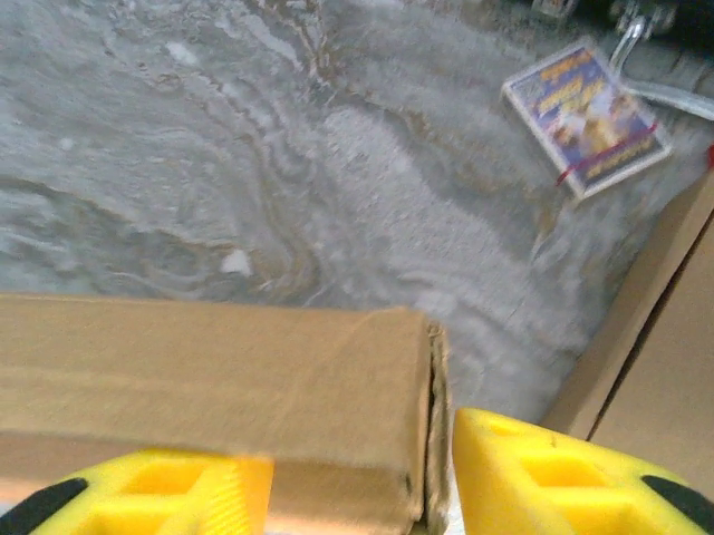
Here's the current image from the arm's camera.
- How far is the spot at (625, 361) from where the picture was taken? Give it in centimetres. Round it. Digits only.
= 19
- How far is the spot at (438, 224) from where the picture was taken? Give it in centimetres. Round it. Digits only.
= 28
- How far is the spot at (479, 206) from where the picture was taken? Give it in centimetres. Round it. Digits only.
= 27
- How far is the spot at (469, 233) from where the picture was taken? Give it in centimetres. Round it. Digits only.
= 27
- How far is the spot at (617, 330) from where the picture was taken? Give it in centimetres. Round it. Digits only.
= 21
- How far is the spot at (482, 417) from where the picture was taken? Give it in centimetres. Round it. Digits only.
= 9
